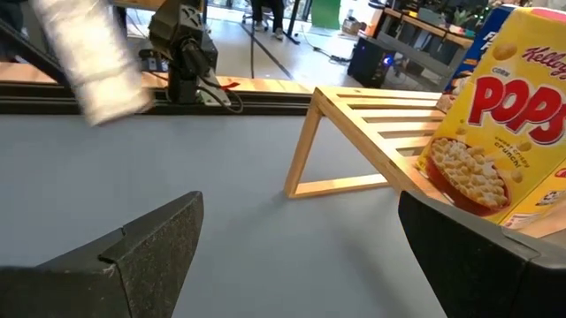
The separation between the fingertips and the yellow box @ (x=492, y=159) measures 5.5 inches.
